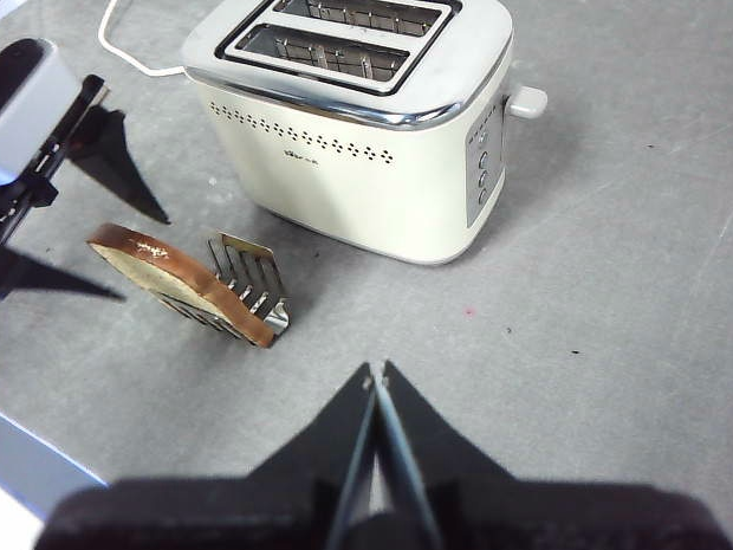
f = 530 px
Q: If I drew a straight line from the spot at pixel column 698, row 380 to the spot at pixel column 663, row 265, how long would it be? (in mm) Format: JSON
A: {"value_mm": 104}
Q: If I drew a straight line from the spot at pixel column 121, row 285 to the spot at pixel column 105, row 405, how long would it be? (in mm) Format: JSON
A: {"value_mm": 127}
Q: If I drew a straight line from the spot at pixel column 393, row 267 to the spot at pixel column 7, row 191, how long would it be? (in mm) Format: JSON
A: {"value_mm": 304}
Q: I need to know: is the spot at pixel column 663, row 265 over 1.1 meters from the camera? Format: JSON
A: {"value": false}
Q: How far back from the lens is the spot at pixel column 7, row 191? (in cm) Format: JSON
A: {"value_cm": 29.5}
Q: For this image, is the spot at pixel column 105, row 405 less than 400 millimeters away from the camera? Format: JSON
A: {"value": false}
